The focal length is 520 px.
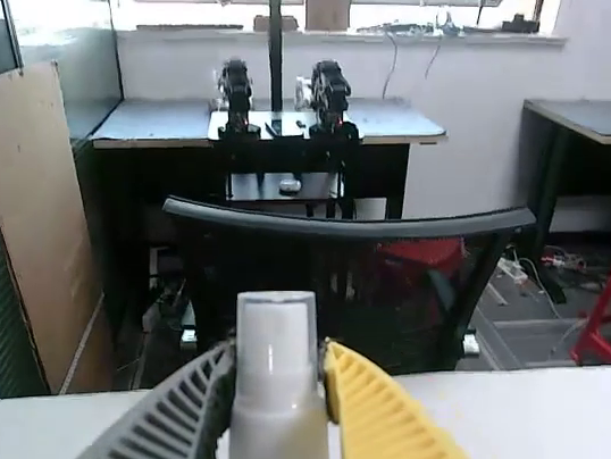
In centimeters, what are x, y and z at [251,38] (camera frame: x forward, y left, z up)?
(210.6, 21.9, 77.5)

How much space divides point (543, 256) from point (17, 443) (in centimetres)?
248.5

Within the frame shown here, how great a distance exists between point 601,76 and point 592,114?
25.6 cm

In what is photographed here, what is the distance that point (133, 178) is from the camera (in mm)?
1896

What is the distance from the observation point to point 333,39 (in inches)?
84.91

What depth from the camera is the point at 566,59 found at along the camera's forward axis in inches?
88.32

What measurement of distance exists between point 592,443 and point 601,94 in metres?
2.152

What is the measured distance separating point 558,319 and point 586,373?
1600 millimetres

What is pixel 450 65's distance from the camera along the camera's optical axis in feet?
7.328

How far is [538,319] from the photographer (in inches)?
81.96

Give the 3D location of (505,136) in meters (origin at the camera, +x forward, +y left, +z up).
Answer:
(2.363, -0.892, 0.412)

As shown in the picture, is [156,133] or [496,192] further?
[496,192]

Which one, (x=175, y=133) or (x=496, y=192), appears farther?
(x=496, y=192)

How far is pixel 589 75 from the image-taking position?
7.450ft

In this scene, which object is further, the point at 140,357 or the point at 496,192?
the point at 496,192

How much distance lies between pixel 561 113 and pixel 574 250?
80.9 centimetres

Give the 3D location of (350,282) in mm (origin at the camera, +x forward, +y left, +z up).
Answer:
(753, -65, -77)

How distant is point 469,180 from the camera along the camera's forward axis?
2439mm

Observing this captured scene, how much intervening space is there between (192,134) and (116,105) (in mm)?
401

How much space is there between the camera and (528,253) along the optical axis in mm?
2453

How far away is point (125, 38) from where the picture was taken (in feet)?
6.769
